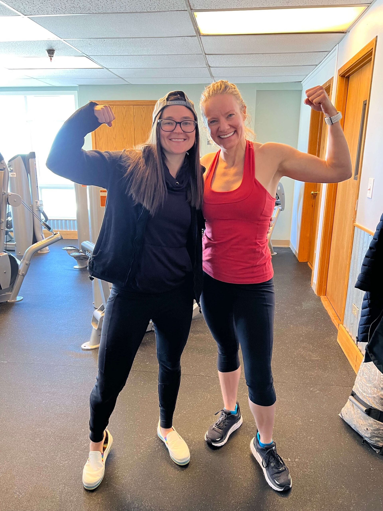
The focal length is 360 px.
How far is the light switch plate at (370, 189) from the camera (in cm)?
221.7
